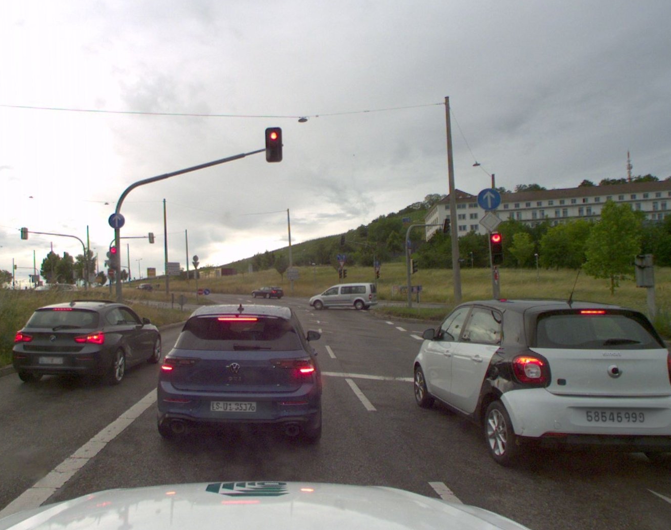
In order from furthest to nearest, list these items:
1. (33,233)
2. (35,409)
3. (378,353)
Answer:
1. (33,233)
2. (378,353)
3. (35,409)

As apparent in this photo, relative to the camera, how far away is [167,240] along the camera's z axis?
56.2 meters

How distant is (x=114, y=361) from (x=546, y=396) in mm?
6380

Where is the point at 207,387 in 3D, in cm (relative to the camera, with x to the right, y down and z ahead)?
(-127, 119, 465)

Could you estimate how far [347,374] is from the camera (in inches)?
386

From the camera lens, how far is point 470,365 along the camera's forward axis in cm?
551

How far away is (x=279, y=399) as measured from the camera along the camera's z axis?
465cm

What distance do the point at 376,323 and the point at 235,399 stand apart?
2005 centimetres

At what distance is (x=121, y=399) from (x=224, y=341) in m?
3.22

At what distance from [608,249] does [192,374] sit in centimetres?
4270

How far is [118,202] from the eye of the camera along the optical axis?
17051 millimetres

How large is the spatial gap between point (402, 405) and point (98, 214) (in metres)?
14.0

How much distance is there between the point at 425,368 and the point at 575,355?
8.48 ft

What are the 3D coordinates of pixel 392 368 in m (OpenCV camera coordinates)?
(1.12, 2.23, 10.99)

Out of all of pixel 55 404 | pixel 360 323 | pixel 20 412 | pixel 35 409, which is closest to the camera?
pixel 20 412

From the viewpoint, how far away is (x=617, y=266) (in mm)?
42998

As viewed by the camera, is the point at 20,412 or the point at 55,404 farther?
the point at 55,404

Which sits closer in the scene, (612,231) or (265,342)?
(265,342)

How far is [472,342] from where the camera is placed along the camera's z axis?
18.8 ft

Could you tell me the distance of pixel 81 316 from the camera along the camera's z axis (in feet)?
24.7

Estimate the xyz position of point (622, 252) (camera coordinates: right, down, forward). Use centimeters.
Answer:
(2114, -80, 4278)

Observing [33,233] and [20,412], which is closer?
[20,412]

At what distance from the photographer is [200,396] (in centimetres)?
458
